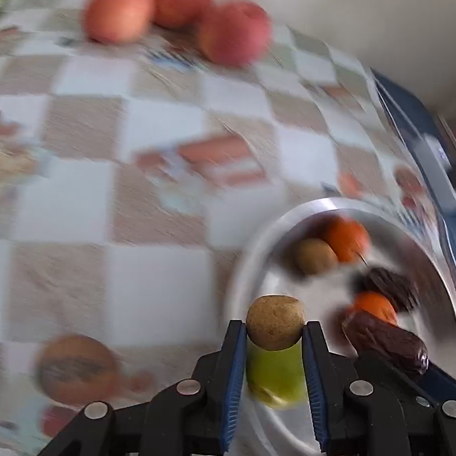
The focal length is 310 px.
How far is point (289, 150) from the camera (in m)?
0.26
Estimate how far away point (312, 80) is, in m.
0.35
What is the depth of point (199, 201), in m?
0.21
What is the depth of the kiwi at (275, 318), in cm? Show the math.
True size ≈ 2.2 cm
Edge pixels: (273, 295), (278, 350)
Size in the image = sqrt((278 - 273)^2 + (350 - 295)^2) = 55 px
Depth = focal length * true size / size in the image = 310 * 2.2 / 55 = 12.4 cm
